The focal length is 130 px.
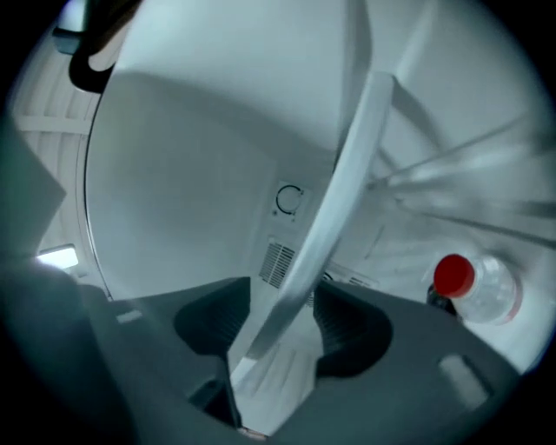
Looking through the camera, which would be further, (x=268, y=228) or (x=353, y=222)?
(x=268, y=228)

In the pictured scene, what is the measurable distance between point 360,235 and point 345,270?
2.32 inches

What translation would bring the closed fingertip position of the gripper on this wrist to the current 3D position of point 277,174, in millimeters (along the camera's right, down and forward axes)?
(4, -119, 78)

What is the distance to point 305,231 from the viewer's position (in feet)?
0.635

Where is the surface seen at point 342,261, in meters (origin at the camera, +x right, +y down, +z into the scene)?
(0.093, 0.062, 0.179)

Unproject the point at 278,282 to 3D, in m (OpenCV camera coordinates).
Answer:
(-0.003, 0.112, 0.223)

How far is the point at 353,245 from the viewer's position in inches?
6.77

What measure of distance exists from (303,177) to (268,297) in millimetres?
226

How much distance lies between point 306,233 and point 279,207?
57 millimetres

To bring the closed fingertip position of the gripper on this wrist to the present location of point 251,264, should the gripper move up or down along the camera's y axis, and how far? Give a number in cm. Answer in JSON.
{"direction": "down", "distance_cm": 2.7}

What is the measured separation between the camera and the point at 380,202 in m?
0.151

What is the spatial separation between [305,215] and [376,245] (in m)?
0.114

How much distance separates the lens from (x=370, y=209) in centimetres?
15.8

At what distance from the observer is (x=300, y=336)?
0.213m

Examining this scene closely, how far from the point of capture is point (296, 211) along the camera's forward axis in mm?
193

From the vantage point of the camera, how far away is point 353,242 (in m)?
0.172

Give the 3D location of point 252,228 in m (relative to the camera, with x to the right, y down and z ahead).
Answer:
(-0.041, 0.013, 0.193)

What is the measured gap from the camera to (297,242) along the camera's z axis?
0.657ft

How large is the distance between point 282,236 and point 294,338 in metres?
0.222

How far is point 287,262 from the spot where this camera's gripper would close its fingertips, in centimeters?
10.8

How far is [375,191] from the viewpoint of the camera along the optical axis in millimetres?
152

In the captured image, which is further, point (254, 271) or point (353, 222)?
point (254, 271)

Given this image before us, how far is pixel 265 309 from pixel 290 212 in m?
0.207

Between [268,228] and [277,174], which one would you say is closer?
[277,174]

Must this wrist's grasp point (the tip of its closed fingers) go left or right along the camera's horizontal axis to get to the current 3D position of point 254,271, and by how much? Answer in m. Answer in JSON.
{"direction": "left", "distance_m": 0.040}
